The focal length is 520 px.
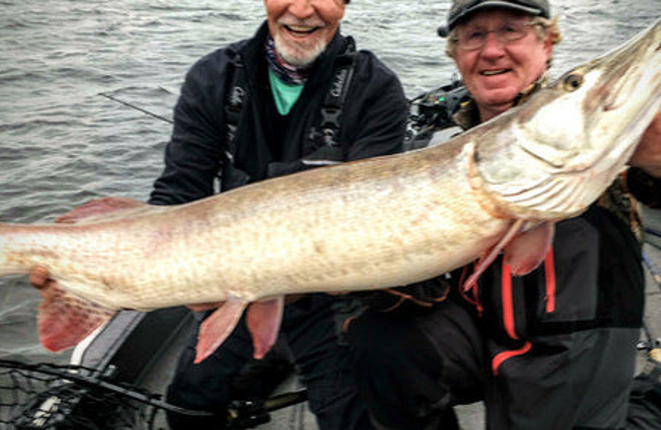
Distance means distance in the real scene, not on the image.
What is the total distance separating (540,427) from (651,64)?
3.89 ft

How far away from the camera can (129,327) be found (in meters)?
2.84

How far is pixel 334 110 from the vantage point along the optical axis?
8.34 feet

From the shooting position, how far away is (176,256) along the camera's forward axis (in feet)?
6.30

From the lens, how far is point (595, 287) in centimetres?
177

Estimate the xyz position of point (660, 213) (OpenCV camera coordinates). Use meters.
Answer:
(2.82, -0.01, 4.34)

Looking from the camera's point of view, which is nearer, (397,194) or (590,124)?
(590,124)

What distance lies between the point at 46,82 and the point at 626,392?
11.9m

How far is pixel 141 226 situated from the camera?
1994mm

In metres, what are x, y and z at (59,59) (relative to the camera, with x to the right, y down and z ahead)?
(-6.43, -3.70, 12.56)

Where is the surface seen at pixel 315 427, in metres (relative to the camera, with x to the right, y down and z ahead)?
(-0.07, 1.08, 2.67)

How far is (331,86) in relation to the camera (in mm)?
2570

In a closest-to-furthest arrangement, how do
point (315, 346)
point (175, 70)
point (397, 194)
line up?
1. point (397, 194)
2. point (315, 346)
3. point (175, 70)

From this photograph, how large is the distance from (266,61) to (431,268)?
157cm

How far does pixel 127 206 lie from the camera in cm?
214

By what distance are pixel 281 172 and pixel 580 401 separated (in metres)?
1.55

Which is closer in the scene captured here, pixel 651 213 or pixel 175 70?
pixel 651 213

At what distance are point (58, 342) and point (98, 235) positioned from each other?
477 millimetres

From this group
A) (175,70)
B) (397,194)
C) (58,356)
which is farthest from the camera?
(175,70)

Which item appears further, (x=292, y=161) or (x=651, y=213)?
(x=651, y=213)

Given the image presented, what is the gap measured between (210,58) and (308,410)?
6.26 feet

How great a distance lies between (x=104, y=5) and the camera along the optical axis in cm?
2199

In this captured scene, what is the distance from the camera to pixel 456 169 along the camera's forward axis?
5.31ft
